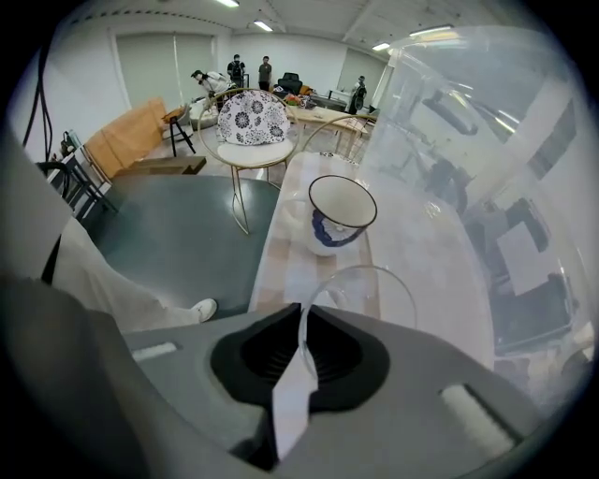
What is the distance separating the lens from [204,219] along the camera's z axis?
3.085 feet

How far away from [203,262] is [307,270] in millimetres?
894

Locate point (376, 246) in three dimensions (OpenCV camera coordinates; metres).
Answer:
(0.130, 0.020, 0.234)

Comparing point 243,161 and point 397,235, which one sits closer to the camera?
point 397,235

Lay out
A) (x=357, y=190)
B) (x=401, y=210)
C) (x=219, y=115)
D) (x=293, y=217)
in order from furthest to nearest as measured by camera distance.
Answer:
(x=219, y=115) → (x=401, y=210) → (x=293, y=217) → (x=357, y=190)

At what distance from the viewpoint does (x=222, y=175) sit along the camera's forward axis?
160.8cm

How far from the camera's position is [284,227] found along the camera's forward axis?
0.729ft

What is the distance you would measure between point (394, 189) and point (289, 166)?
29.0cm

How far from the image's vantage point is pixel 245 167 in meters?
0.595

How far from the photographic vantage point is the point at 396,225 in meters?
0.270

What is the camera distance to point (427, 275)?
0.220m

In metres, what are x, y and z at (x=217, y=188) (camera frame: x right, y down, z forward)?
(-0.759, -0.412, 1.105)

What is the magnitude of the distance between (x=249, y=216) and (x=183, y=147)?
8.139 ft

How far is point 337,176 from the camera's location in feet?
0.526

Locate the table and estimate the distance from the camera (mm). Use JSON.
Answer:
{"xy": [282, 263], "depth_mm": 192}

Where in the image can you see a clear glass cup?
(364, 293)

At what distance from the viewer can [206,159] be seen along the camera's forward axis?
1.749m

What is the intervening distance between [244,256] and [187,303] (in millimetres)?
459

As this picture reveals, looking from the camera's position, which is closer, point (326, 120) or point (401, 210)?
point (401, 210)
